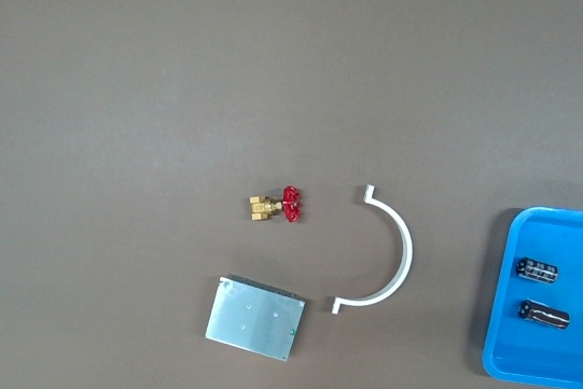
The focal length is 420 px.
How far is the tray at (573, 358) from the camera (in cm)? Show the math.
Physical span ≈ 26.3 cm
Edge pixels: (550, 386), (571, 210)
Span in the image = √((571 - 550)² + (386 - 210)²) = 177 px
Distance from the camera = focal length × physical span / span in the image = 420 × 26.3 / 177 = 62.4 cm
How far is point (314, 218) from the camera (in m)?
0.635
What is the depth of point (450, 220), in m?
0.624
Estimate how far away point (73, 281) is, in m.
0.672
